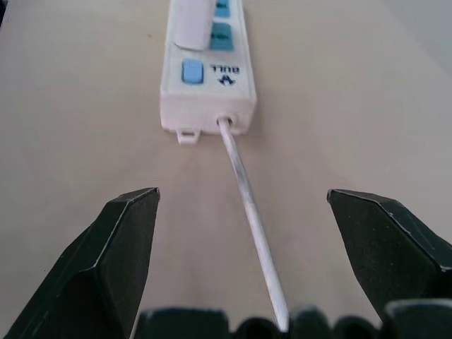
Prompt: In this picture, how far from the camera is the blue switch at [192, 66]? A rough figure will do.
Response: 17 centimeters.

